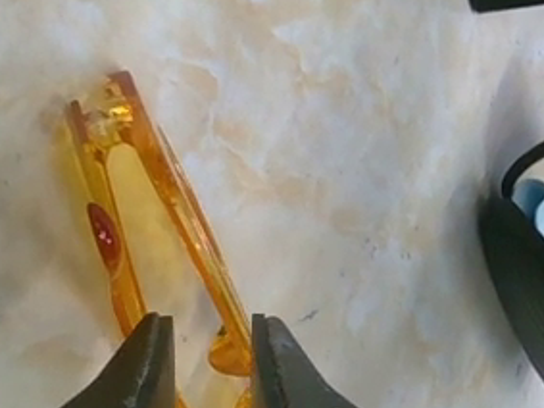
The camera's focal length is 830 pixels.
camera distance difference the surface at x=506, y=58 vs the surface at x=112, y=104: 18 centimeters.
camera distance difference the surface at x=404, y=206 vs the surface at x=110, y=77: 12 centimeters.
camera distance difference the surface at x=454, y=272 vs the surface at x=348, y=25: 10 centimeters.
distance camera to the surface at x=245, y=141: 21 centimeters.
distance the surface at x=348, y=25 to the surface at x=506, y=58: 13 centimeters.
measured distance the surface at x=245, y=141 to the surface at x=110, y=77: 5 centimeters.
